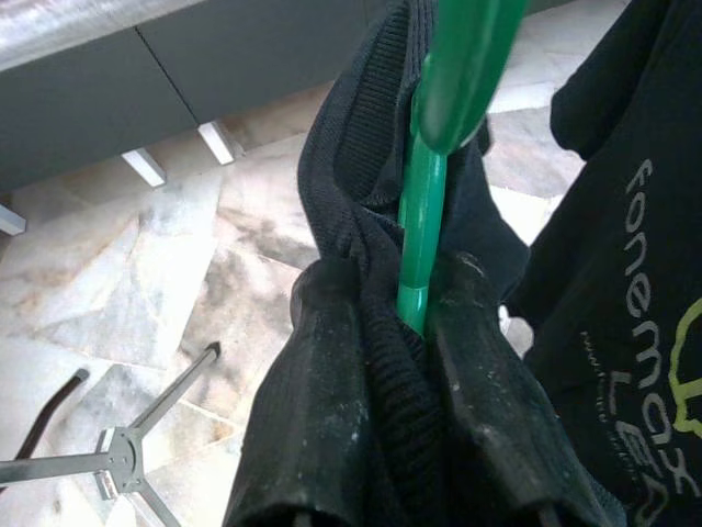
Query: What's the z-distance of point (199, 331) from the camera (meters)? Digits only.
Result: 0.920
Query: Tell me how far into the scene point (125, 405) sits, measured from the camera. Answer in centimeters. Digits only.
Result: 87.6
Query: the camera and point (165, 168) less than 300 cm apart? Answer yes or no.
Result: yes
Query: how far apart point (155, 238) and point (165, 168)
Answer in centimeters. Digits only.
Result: 21.2
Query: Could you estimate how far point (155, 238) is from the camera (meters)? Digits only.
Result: 1.048
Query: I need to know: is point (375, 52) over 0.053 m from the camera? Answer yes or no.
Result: yes
